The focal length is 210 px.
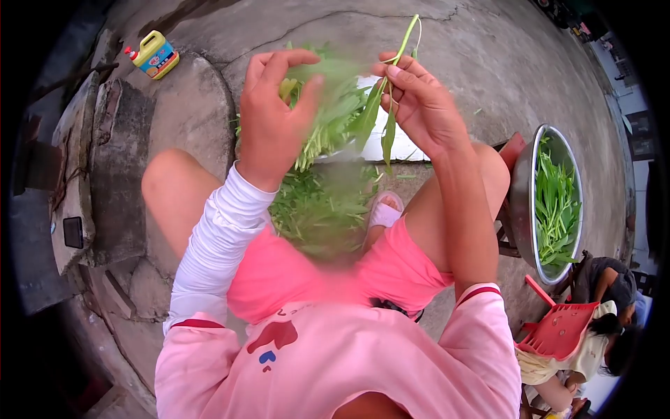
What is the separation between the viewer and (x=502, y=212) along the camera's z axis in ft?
1.416

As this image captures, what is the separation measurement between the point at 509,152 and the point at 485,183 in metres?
0.265

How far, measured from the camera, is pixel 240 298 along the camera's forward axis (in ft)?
1.098

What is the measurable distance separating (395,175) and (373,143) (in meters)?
0.122

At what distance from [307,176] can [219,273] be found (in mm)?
440

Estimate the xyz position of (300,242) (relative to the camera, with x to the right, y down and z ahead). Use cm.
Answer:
(-10.6, 9.3, 62.5)

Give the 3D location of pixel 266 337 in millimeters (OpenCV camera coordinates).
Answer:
(-85, 154, 218)

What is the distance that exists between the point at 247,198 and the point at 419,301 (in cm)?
35.8

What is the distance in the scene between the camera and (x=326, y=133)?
49.7 cm

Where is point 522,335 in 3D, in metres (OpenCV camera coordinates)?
(0.976, 0.650, 0.638)

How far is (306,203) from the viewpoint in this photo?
2.011 ft

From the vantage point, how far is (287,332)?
0.747ft

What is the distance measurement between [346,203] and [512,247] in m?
0.539

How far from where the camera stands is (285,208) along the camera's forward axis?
61.2 centimetres

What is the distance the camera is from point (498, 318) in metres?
0.184

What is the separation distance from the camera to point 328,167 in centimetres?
63.0

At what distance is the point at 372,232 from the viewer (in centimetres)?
63.3
